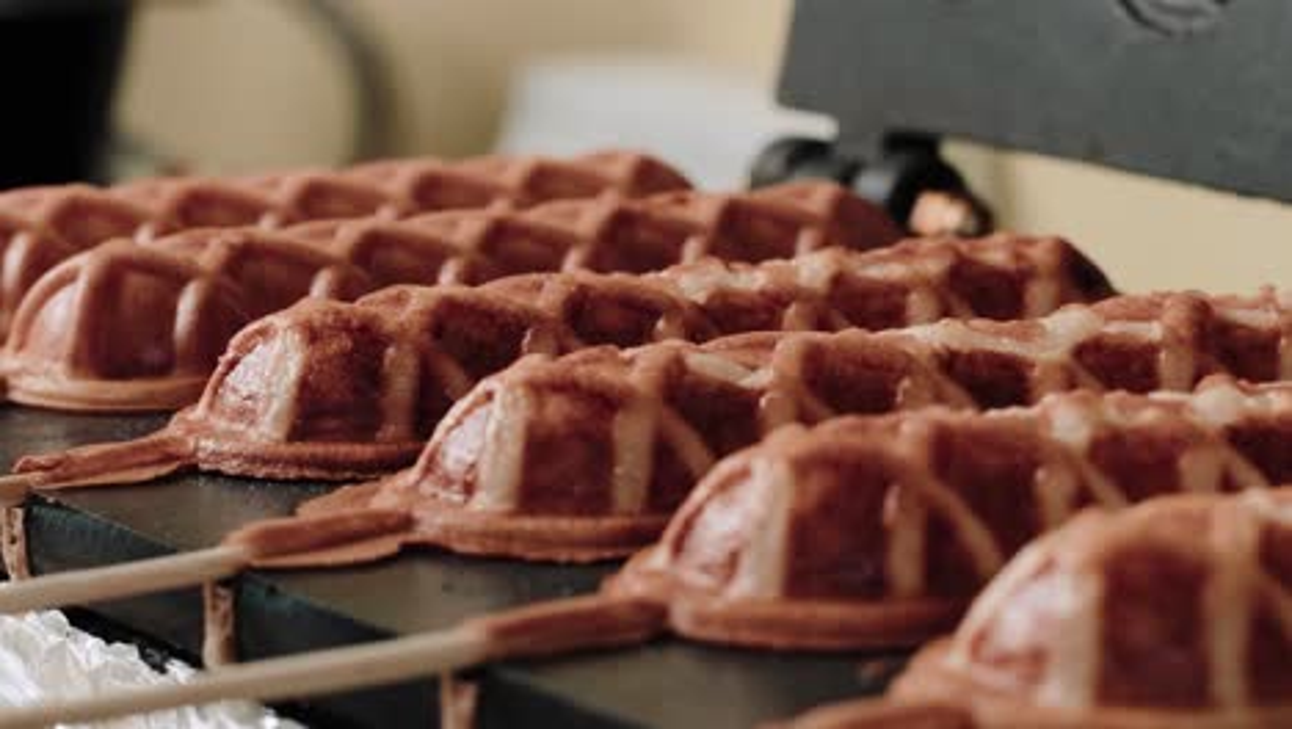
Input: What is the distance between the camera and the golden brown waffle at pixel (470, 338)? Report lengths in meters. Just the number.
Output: 0.474
